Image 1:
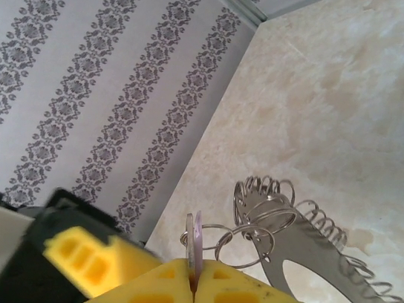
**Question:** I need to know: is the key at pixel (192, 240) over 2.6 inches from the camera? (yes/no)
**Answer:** yes

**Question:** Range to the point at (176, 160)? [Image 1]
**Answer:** approx. 32.9 inches

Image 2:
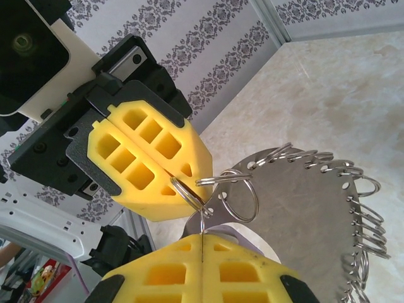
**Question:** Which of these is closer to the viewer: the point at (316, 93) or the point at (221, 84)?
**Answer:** the point at (316, 93)

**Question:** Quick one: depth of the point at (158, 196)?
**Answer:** approx. 4.3 inches

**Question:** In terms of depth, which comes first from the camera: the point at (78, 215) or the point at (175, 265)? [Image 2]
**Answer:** the point at (175, 265)

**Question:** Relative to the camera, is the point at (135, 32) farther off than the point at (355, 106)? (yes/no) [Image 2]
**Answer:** yes

